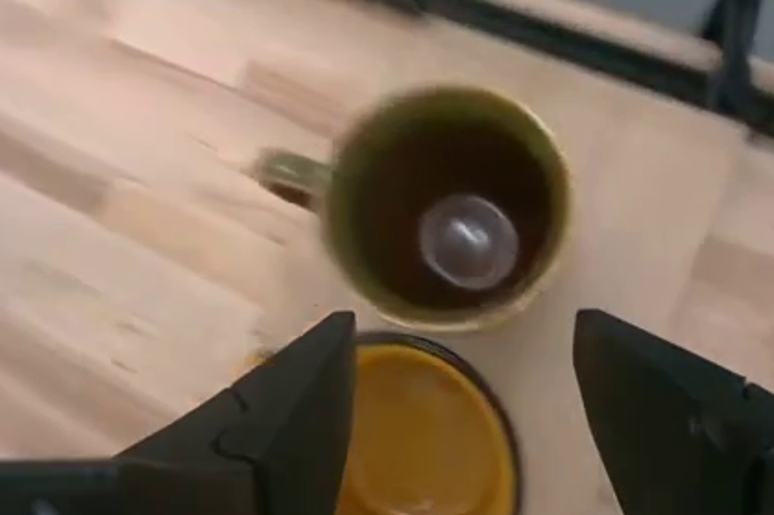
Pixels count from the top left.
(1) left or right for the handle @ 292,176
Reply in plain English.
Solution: Should be left.
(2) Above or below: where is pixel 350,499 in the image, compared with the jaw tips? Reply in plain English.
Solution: In the image, pixel 350,499 is below the jaw tips.
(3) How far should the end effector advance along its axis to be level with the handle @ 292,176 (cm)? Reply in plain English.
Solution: The handle @ 292,176: 29.7 cm.
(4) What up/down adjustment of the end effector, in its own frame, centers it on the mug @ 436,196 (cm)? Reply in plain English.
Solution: For the arm to point straight at the mug @ 436,196, its up/down shift in gripper coordinates is 4.6 cm down.
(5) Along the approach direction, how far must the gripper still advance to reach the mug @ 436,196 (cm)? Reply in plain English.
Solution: Roughly 22.5 cm ahead of the tips.
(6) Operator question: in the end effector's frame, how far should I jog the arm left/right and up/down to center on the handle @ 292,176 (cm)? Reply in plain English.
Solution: It's 8.9 cm to the left and 5.5 cm down.
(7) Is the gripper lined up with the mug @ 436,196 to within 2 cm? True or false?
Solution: False
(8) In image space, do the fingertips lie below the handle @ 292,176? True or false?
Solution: True.
